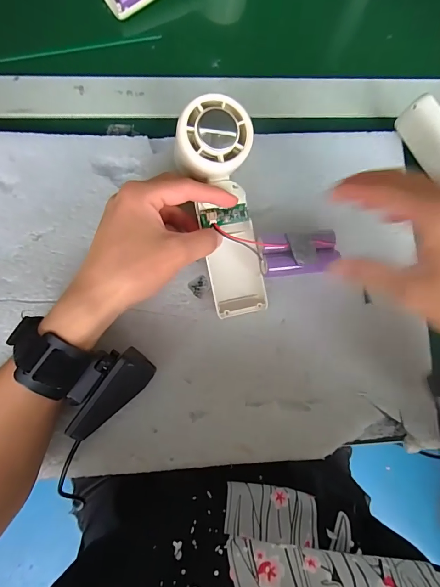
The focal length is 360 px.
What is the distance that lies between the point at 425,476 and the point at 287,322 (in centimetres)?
96.0

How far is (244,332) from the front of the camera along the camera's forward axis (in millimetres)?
299

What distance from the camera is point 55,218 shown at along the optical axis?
30.1cm

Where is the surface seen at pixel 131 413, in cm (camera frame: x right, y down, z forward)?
(-7.0, 9.4, 28.0)

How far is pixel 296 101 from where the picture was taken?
1.120 feet

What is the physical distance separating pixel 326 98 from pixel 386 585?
382mm

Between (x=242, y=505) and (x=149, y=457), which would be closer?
(x=149, y=457)

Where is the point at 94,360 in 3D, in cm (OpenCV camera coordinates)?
(-8.8, 4.7, 24.9)

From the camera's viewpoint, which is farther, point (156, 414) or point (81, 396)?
point (156, 414)

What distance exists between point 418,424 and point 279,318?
146mm

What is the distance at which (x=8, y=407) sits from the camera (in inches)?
8.75

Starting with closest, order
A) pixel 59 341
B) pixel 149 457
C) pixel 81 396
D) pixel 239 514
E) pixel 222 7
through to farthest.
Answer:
pixel 59 341 < pixel 81 396 < pixel 149 457 < pixel 239 514 < pixel 222 7

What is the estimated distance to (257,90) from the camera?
1.108 ft

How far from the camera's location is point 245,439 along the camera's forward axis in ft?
0.941

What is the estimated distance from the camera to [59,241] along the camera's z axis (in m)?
0.298

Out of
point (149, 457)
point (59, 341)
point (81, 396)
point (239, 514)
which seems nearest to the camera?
point (59, 341)

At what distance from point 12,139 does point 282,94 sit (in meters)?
0.246

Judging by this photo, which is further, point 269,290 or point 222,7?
point 222,7

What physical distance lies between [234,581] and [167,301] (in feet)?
0.650

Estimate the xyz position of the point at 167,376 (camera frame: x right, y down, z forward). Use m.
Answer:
(-0.043, 0.068, 0.288)

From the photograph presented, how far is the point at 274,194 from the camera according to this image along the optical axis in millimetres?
327

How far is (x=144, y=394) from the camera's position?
0.929 ft

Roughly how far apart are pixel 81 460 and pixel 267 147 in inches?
12.12
